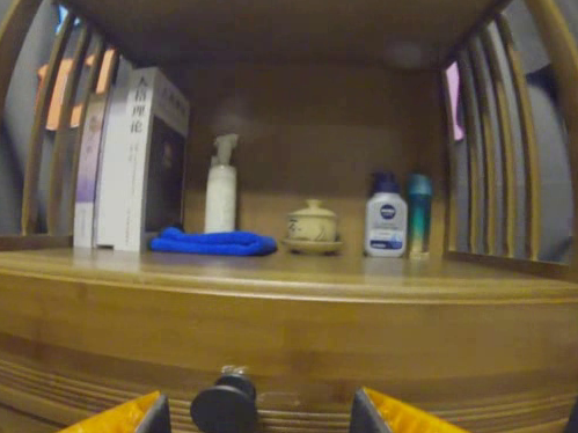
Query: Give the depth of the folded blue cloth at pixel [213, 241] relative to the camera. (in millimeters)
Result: 430mm
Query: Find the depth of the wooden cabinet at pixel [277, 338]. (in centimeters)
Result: 20.7cm
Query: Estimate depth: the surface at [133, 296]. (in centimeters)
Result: 21.3cm
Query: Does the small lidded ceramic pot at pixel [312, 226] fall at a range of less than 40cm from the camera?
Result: no
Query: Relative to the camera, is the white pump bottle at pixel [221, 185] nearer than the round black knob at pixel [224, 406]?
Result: no
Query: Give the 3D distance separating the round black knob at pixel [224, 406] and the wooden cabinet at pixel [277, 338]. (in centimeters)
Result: 5.7cm
